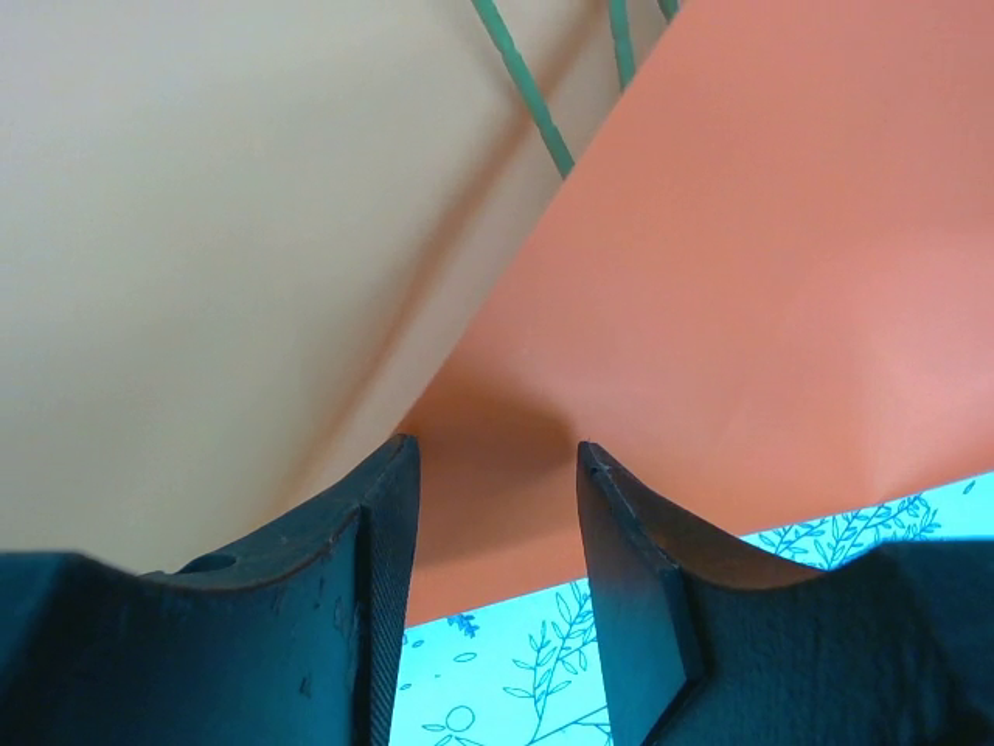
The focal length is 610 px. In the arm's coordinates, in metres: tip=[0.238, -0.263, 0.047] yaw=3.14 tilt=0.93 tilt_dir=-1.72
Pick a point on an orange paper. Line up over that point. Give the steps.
Orange paper: pixel (747, 302)
Spot straight below the gripper: (491, 448)
Gap right in the picture ≈ 0.067 m
Gap up in the picture ≈ 0.038 m
Picture right, in the arm's axes = (cos(yaw), sin(yaw)) = (cos(3.14), sin(3.14)) = (-1.000, 0.002)
Picture up, in the arm's axes = (-sin(yaw), cos(yaw)) = (-0.002, -1.000)
Move = gap right × picture right + gap up × picture up = 0.067 × (-1.000, 0.002) + 0.038 × (-0.002, -1.000) = (-0.067, -0.038) m
New position = tip + move = (0.238, -0.263) + (-0.067, -0.038) = (0.171, -0.301) m
Length of the move = √((-0.067)² + (-0.038)²) = 0.077 m
Already lined up (within 0.02 m)? 0.077 ≥ 0.02, so no
